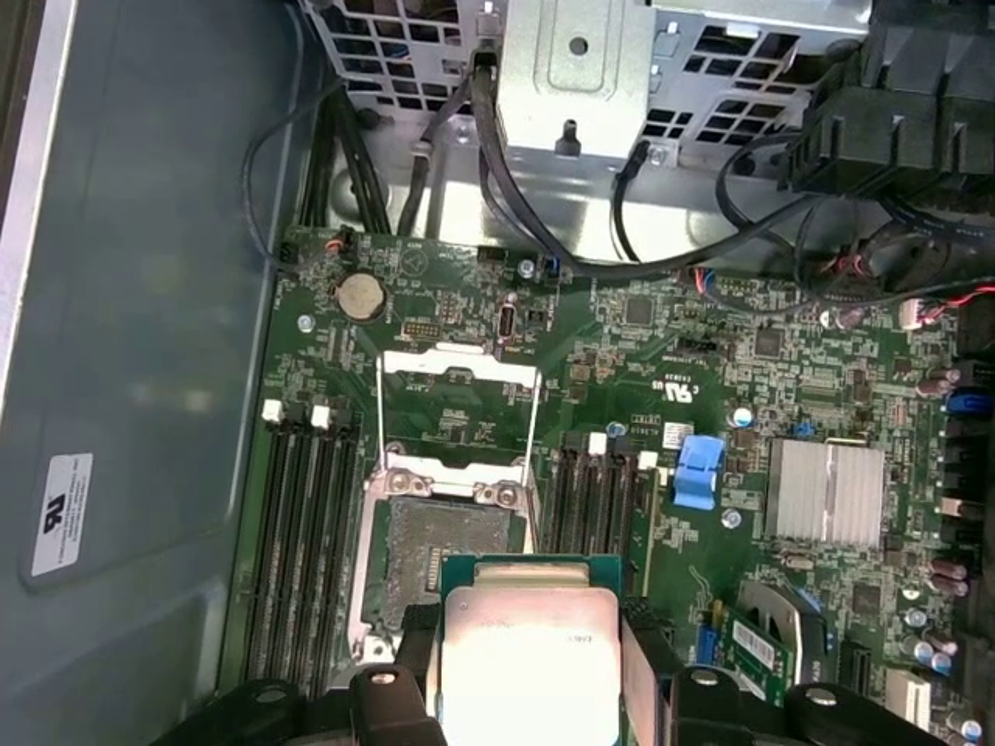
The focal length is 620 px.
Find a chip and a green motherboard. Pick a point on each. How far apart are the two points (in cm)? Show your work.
Chip: at (641, 306), depth: about 27.4 cm
Green motherboard: at (641, 366), depth: about 27.2 cm
Offset across the image: about 2.6 cm
Depth offset = 27.4 - 27.2 = 0.2 cm
Distance = sqrt(offset across the image^2 + depth offset^2) = sqrt(2.6^2 + 0.2^2) = 2.6 cm
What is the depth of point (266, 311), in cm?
27.1
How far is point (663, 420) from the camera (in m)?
0.27
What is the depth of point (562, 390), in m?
0.27
